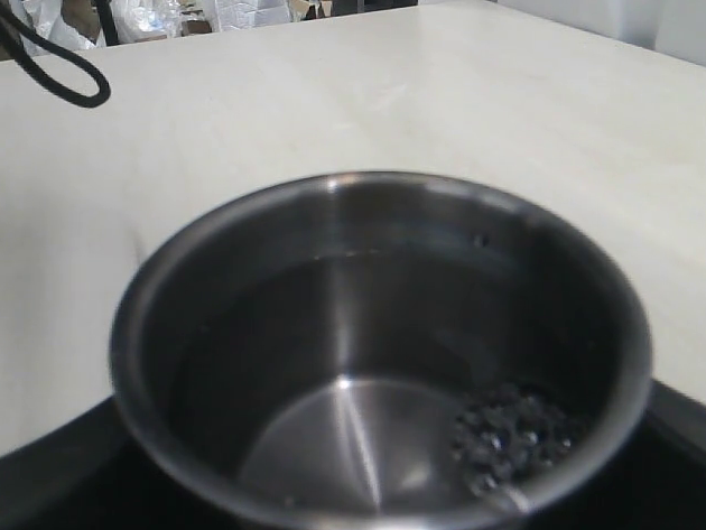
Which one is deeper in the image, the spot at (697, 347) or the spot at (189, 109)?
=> My answer is the spot at (189, 109).
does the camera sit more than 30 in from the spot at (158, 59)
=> No
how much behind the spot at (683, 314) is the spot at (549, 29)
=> Around 13.9 in deeper.
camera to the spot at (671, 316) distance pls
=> It's 8.6 in away.
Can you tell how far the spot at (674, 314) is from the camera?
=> About 8.6 in from the camera.
